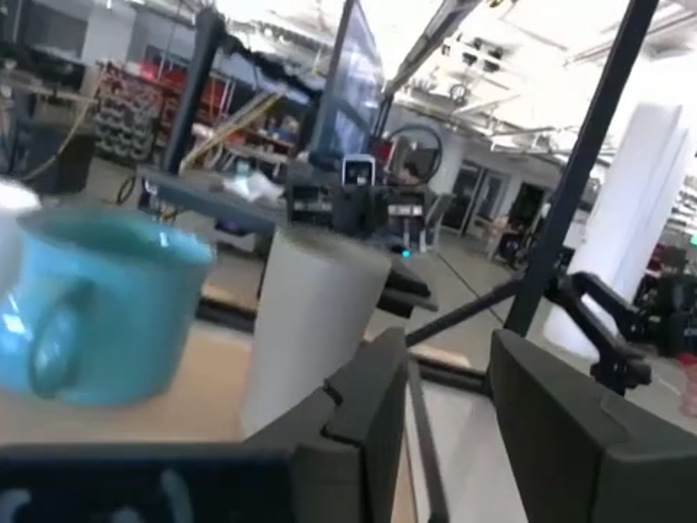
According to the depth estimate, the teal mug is 260mm from the camera.
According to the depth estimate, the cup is 297mm from the camera.
